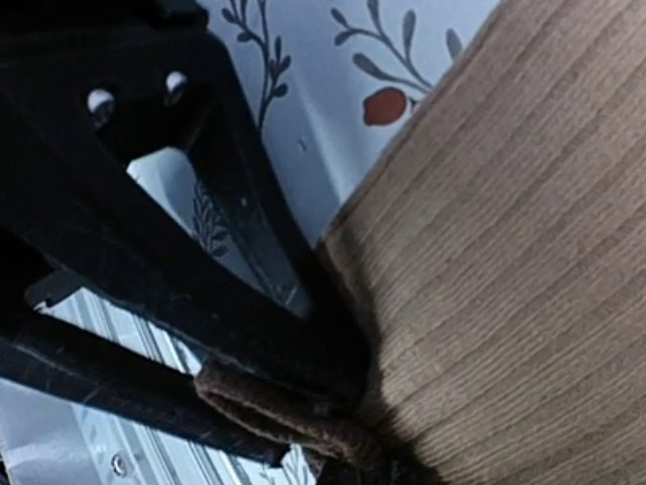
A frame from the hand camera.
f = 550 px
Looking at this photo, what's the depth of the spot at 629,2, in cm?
6.3 centimeters.
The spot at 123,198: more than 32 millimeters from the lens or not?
Yep.
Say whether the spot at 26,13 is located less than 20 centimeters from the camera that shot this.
Yep.
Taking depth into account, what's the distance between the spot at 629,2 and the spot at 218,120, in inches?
3.2 inches.
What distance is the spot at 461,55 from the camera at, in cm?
8.4 centimeters.
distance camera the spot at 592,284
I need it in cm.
7.1 centimeters.
